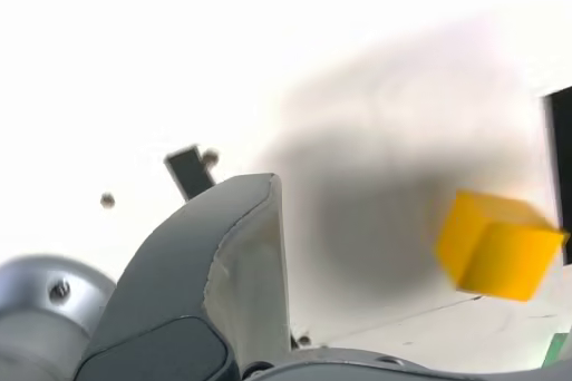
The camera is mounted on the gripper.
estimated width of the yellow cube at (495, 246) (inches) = 2
